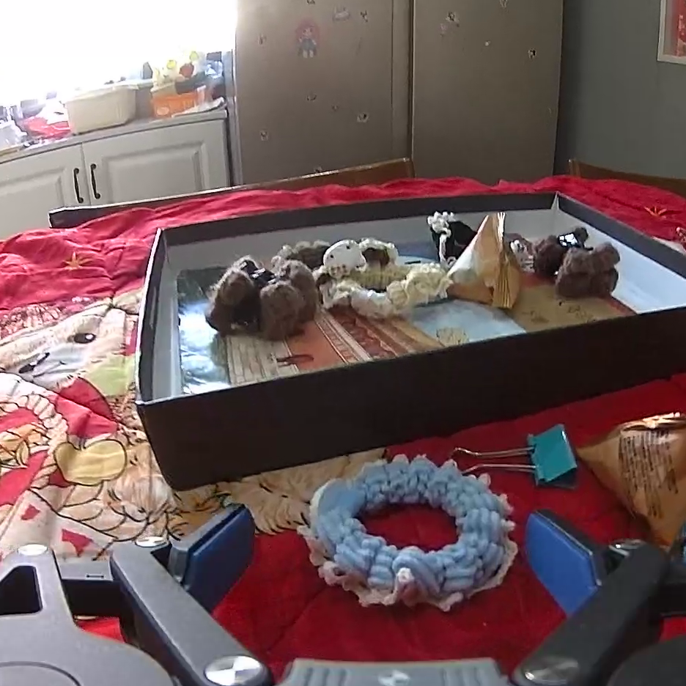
In a mirrored copy of this image, which would be further left, the gold triangular packet at x=651, y=460 or the blue-and-cream knitted scrunchie?

The gold triangular packet.

A point further along the ray from the blue-and-cream knitted scrunchie past the gold triangular packet at x=651, y=460 lies on which side of the gold triangular packet at x=651, y=460, right or left?

Right.

Would cropping away the right half of this picture keep the teal binder clip in view?

No.

